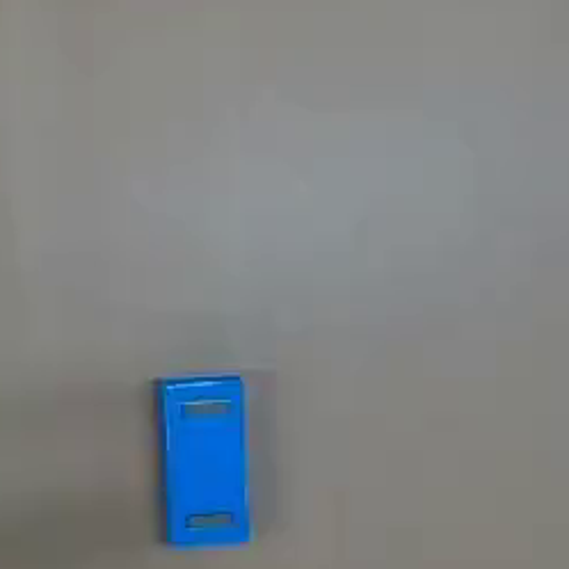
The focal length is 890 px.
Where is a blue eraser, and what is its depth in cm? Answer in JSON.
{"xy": [199, 407], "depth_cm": 56.1}
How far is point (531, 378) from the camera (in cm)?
60.2
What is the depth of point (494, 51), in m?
0.60
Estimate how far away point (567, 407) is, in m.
0.60
